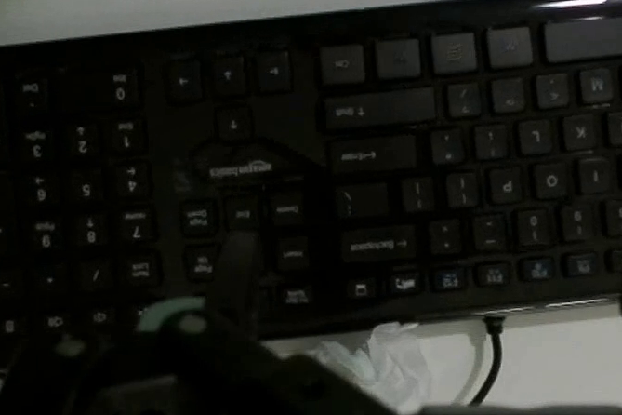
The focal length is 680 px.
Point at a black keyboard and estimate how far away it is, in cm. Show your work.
Pixel: (446, 143)
Edges: (417, 5), (450, 318)
Size in pixels = sqrt((450 - 417)^2 + (318 - 5)^2) = 315 px
True size ≈ 13.5 cm
Depth = focal length * true size / size in pixels = 680 * 13.5 / 315 = 29.1 cm
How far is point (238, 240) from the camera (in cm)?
14.9
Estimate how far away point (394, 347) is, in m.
0.29
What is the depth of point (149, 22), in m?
0.30
